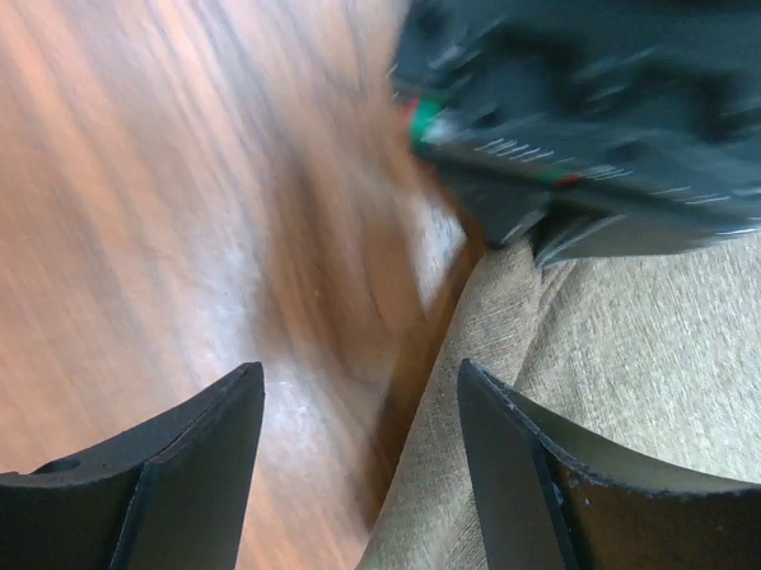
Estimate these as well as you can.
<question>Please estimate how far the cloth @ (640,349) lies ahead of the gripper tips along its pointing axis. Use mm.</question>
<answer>To be level with the cloth @ (640,349), the gripper must still advance 28 millimeters.</answer>
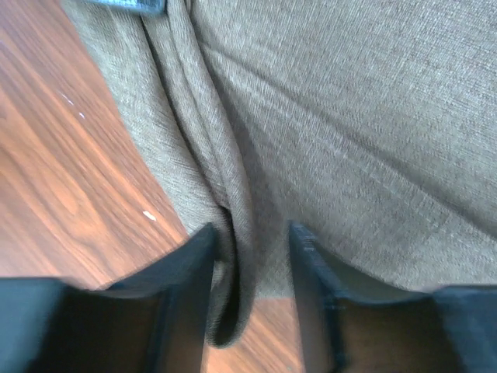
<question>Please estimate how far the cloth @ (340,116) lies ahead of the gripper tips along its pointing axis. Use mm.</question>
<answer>To be level with the cloth, the gripper must still advance 31 millimeters.</answer>
